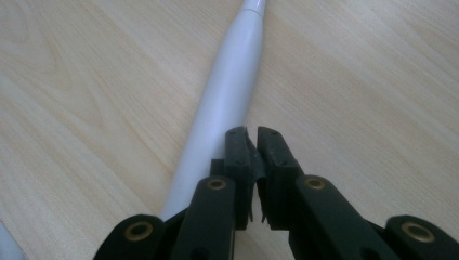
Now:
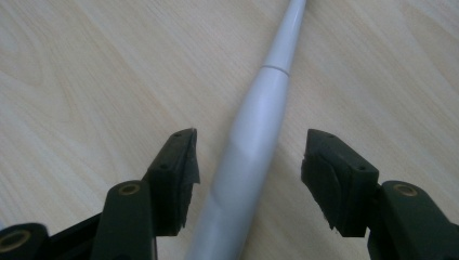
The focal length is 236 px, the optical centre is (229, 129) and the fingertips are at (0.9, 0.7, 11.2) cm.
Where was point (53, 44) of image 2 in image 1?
[42, 9]
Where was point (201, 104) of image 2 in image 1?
[185, 53]
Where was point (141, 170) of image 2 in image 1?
[127, 112]
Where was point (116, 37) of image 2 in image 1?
[104, 2]
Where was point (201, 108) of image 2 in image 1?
[185, 56]
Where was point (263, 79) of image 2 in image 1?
[242, 19]
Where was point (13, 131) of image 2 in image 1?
out of view
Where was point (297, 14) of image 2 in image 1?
out of view
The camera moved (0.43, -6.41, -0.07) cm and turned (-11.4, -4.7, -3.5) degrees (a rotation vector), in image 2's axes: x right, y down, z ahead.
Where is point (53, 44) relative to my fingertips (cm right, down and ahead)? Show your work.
Same point in image 1: (42, 9)
Lens distortion: small
With the camera's turn undone = (42, 9) rotated by (11.4, 4.7, 3.5) degrees = (59, -59)
Shift in y = -59 - 44 = -103 px
Pixels from centre = -59 - 129 = -188 px
Depth = (focal length * move down - pixels from centre * move ahead) / shift = (236 * (-6.41) - (-188) * (-0.07)) / (-103) = (-1512.76 - 13.16) / (-103) = -1525.92 / (-103) = 14.8 cm
Right of the camera = (x - centre x) * depth / focal length = (53 - 229) * 14.8 / 236 = -11.0 cm
Down from the camera = (y - centre y) * depth / focal length = (44 - 129) * 14.8 / 236 = -5.3 cm
From the fingertips = (right, down, depth) - fingertips = (-11.0, -5.3, 14.8) - (0.9, 0.7, 11.2) = (-11.9, -6.0, 3.6) cm
Would closing now pinch that exact spot? no
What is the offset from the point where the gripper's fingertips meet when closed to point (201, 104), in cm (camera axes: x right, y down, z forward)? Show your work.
Same point in image 1: (185, 53)
Lens distortion: small
With the camera's turn undone = (185, 53) rotated by (11.4, 4.7, 3.5) degrees = (208, -4)
Shift in y = -4 - 104 = -108 px
Pixels from centre = -4 - 129 = -133 px
Depth = (focal length * move down - pixels from centre * move ahead) / shift = (236 * (-6.41) - (-133) * (-0.07)) / (-108) = (-1512.76 - 9.31) / (-108) = -1522.07 / (-108) = 14.1 cm
Right of the camera = (x - centre x) * depth / focal length = (201 - 229) * 14.1 / 236 = -1.7 cm
Down from the camera = (y - centre y) * depth / focal length = (104 - 129) * 14.1 / 236 = -1.5 cm
From the fingertips = (right, down, depth) - fingertips = (-1.7, -1.5, 14.1) - (0.9, 0.7, 11.2) = (-2.6, -2.2, 2.9) cm
Would closing now pinch that exact spot? no
